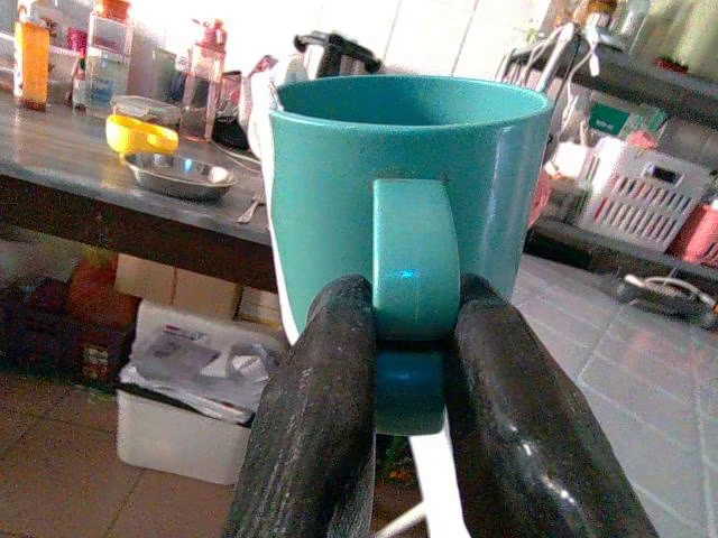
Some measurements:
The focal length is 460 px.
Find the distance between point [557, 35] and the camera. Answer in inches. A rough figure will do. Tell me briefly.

Point [557, 35] sits 34 inches from the camera.

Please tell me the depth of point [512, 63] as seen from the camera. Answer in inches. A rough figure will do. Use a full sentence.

In this image, the depth of point [512, 63] is roughly 43 inches.

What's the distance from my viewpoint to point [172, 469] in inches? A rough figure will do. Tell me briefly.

Looking through the camera, point [172, 469] is about 41 inches away.

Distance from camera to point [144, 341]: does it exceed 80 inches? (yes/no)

No

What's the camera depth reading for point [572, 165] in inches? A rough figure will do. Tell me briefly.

Point [572, 165] has a depth from the camera of 40 inches.

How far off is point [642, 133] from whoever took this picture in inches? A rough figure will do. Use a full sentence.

The distance between the camera and point [642, 133] comes out to 37 inches.

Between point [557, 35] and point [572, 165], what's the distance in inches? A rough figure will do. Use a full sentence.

Taking depth into account, point [557, 35] and point [572, 165] are 11 inches apart.

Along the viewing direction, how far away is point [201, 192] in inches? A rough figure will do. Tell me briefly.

The range from the camera to point [201, 192] is 25 inches.

